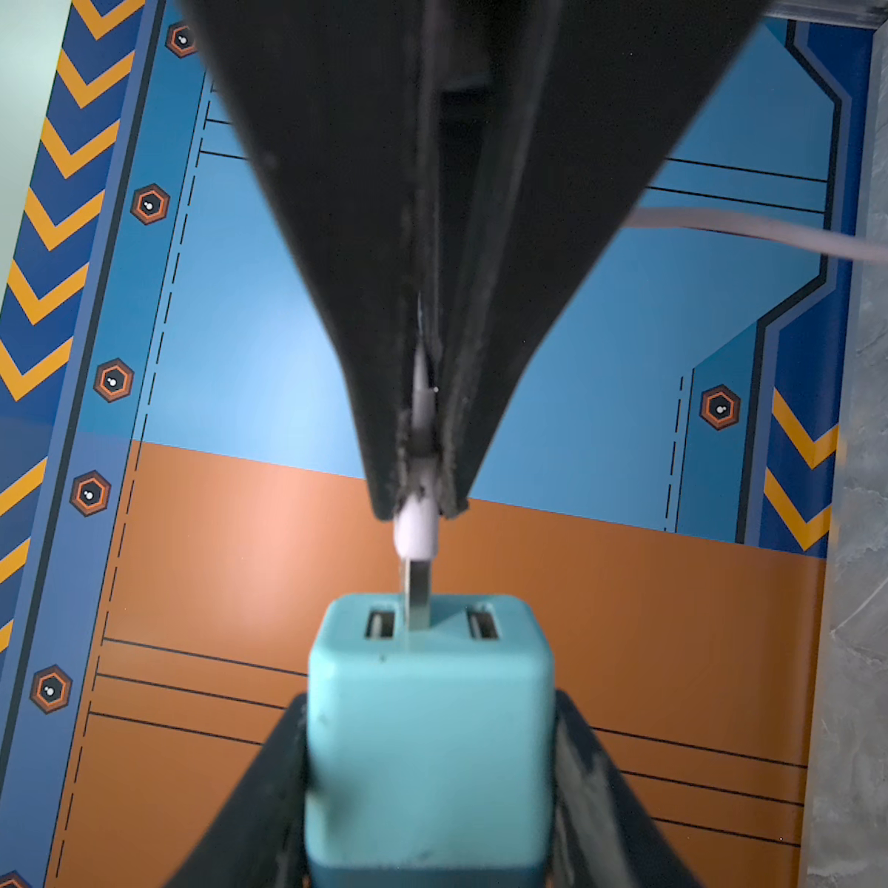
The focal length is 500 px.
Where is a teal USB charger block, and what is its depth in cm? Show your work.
Position in the image: (431, 707)
Endpoints: (306, 740), (551, 743)
Apparent span = √((551 - 306)² + (743 - 740)²) = 245 px
True span ≈ 3.8 cm
Depth = focal length × true span / apparent span = 500 × 3.8 / 245 = 7.8 cm
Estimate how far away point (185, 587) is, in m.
0.538
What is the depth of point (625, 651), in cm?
52.8
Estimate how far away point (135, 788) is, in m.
0.520
